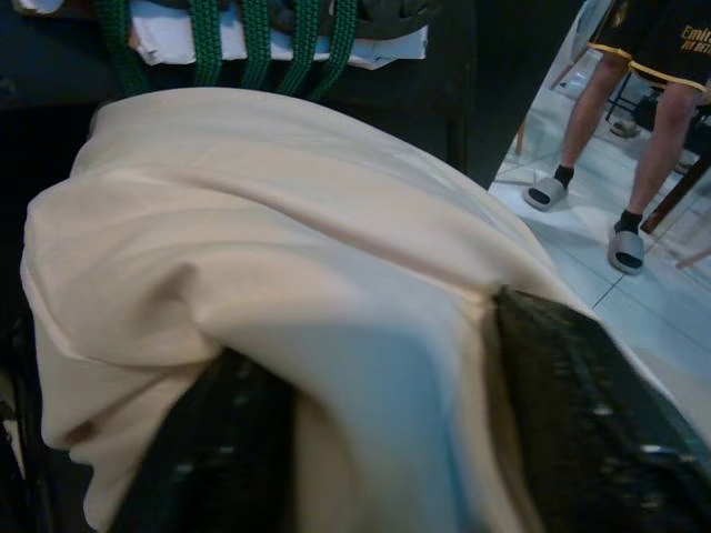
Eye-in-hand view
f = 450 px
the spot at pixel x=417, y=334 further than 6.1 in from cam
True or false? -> false
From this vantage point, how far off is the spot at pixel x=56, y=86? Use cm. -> 23.3 cm
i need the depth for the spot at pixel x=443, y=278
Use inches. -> 4.1 in
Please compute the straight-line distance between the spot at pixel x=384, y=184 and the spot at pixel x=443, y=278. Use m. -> 0.031 m
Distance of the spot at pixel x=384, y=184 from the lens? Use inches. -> 4.7 in
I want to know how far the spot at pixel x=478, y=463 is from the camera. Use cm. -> 7.9 cm
